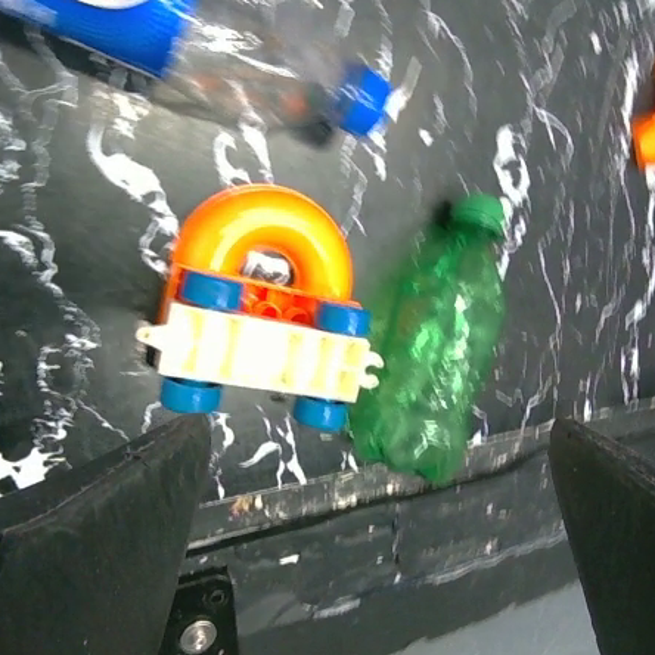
1. In the camera image, which side of the bottle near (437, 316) is the hand on: right or left?
left
2. If the robot picked up the bottle, which horizontal direction would it need to carry it to reach the blue label?
left
3. The gripper should line up with the wheeled orange-arch toy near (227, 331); which way should it move sideways?
left
4. As seen in the frame, should the bottle be carried up or down to reach the blue label?
up
5. To head to the wheeled orange-arch toy, should the blue label move down or up in the image?
down
6. Compared with the blue label, is the bottle farther from the camera or closer to it?
farther
7. Say the robot moves its gripper 0.05 m forward in the direction it's pointing. Would the fingertips end up past where they'd be level with the wheeled orange-arch toy? True or false?
false
